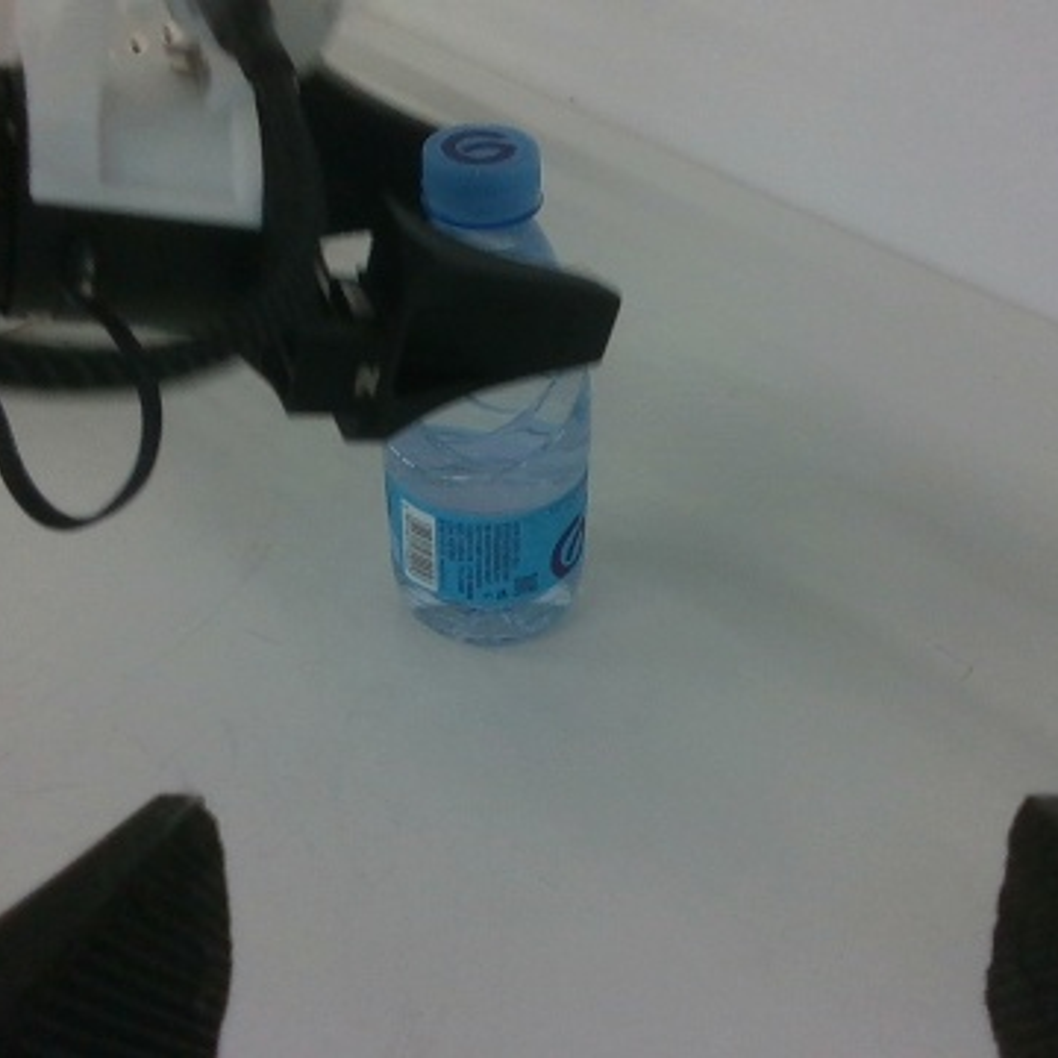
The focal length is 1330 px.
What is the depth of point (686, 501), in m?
0.504
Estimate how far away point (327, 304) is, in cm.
30.7
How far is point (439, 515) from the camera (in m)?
0.395
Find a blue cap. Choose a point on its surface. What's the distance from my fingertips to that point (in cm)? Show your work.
Where the fingertips would meet: pixel (623, 880), depth ≈ 11.9 cm
Blue cap: pixel (480, 174), depth ≈ 33.2 cm
Forward = object depth − fingertip depth = 33.2 − 11.9 = 21.3 cm
Right of the fingertips ≈ -2.4 cm
Down from the fingertips ≈ -11.9 cm
Total distance = √(forward² + right² + down²) = √(21.3² + (-2.4)² + (-11.9)²) = 24.5 cm
